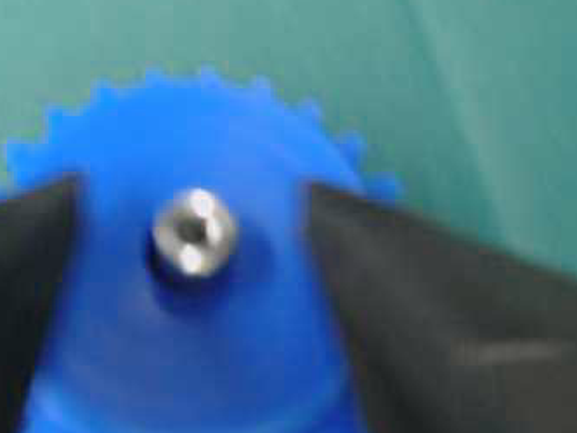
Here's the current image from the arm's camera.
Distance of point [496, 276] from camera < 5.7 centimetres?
No.

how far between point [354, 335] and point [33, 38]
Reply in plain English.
Best guess: 12.3 centimetres.

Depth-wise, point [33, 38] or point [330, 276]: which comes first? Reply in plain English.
It looks like point [330, 276] is nearer.

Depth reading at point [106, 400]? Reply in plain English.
Roughly 15.9 centimetres from the viewpoint.

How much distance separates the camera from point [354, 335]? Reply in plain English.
14.1 centimetres, roughly.

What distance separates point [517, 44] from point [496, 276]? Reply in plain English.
The distance is about 13.7 centimetres.

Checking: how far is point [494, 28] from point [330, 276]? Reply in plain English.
They're about 11.0 centimetres apart.

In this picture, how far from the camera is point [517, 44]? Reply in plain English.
It's about 24.2 centimetres away.

